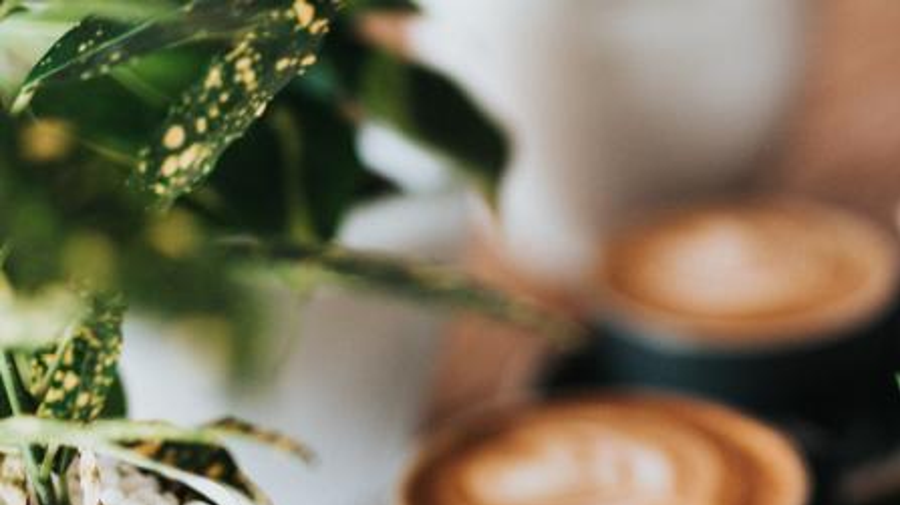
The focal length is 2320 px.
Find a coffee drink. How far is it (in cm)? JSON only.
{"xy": [607, 489], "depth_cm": 57.9}
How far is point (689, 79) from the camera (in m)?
0.721
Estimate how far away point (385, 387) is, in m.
0.648
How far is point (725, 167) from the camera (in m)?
0.762
